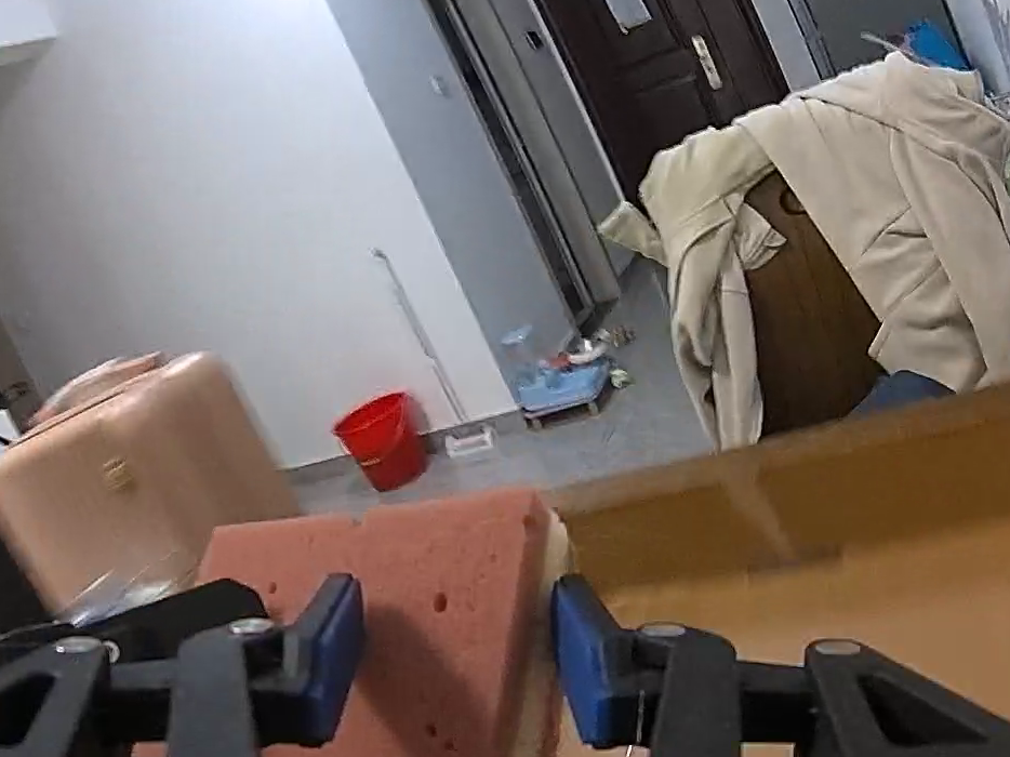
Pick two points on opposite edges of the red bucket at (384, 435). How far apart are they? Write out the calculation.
True size ≈ 30.6 cm
Edges: (354, 462), (421, 423)
Apparent size = √((421 − 354)² + (462 − 423)²) = 78 px
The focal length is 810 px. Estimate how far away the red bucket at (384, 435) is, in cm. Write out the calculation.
Depth = focal length × true size ÷ apparent size = 810 × 30.6 ÷ 78 = 317.8 cm
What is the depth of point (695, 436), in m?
2.375
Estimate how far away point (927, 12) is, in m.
2.199
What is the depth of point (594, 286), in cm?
414.0
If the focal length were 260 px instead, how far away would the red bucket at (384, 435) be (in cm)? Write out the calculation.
Depth = focal length × true size ÷ apparent size = 260 × 30.6 ÷ 78 = 102.0 cm
